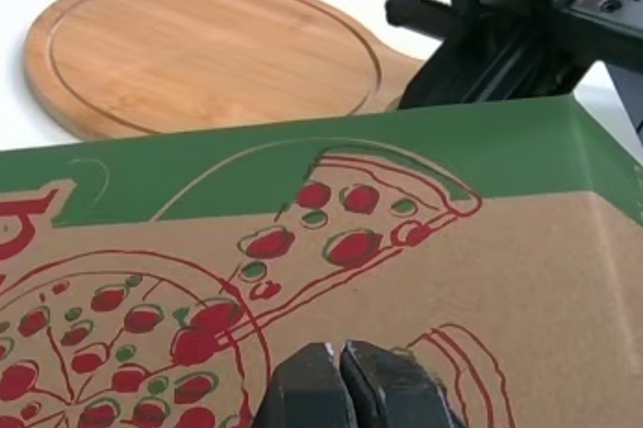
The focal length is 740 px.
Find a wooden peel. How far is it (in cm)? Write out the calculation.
Position in the image: (163, 50)
Opposite edges: (27, 66), (370, 33)
Size in pixels = sqrt((370 - 27)^2 + (66 - 33)^2) = 345 px
True size: about 19.6 cm
Distance from the camera = focal length * true size / size in pixels = 740 * 19.6 / 345 = 42.0 cm
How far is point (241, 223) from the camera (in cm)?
15.7
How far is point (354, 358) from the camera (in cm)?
8.5
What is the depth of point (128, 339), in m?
0.14
